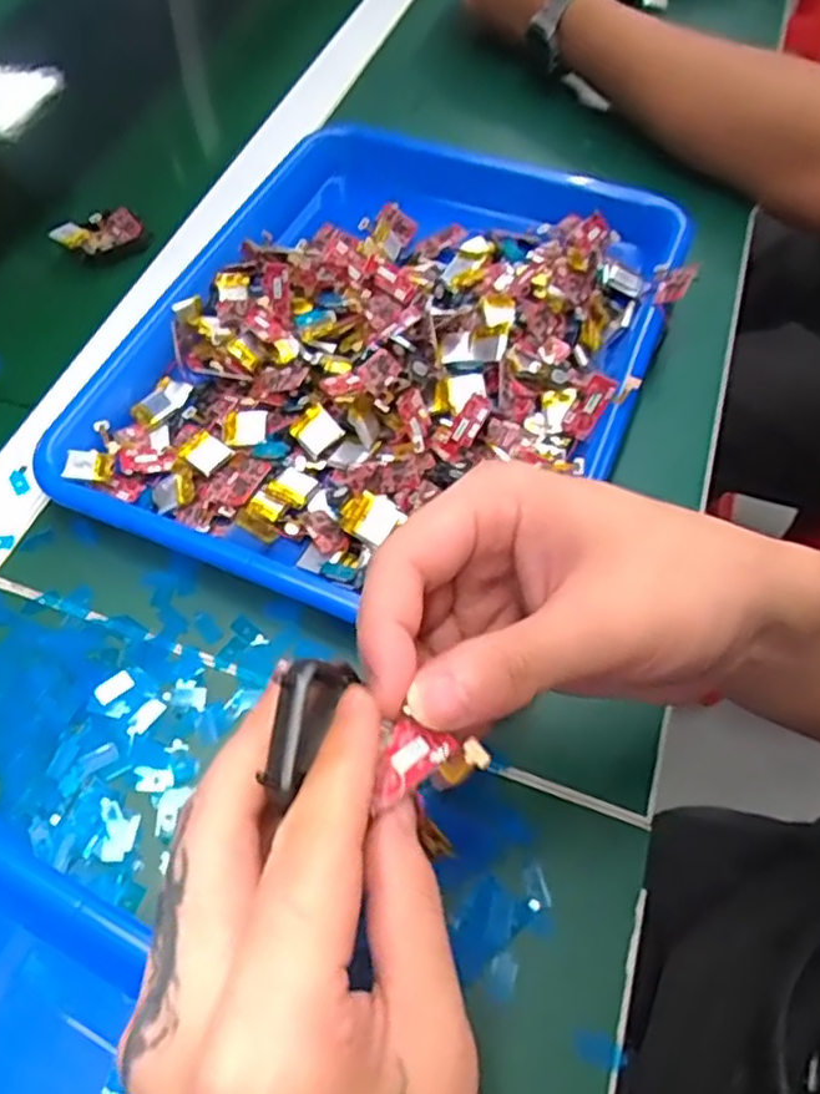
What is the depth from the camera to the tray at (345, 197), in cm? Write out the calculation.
Opposite edges: (165, 294), (611, 474)
True size across the line of sight ~ 25.9 cm
Size in pixels = sqrt((611 - 165)**2 + (474 - 294)**2) = 481 px
Focal length ~ 780 px
Distance from the camera = focal length * true size / size in pixels = 780 * 25.9 / 481 = 42.0 cm
